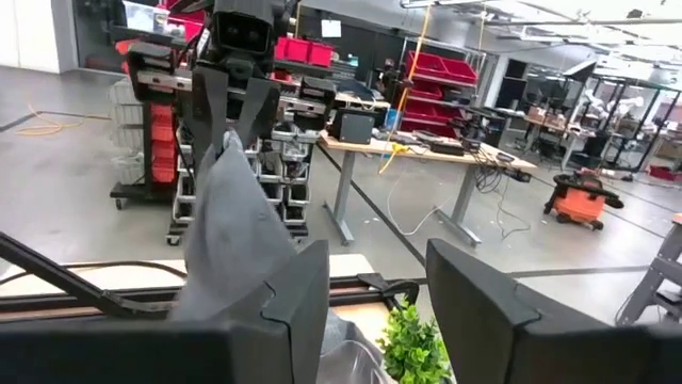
the point at (350,193) distance from viewpoint - 365 cm
more distant of the point at (648,251) / the point at (531,102) - the point at (531,102)
the point at (510,156) depth - 300 cm
distance camera to the point at (623,128) - 563 cm
line length the point at (475,53) to the point at (622,121) - 268 cm
depth at the point at (622,121) - 560 cm
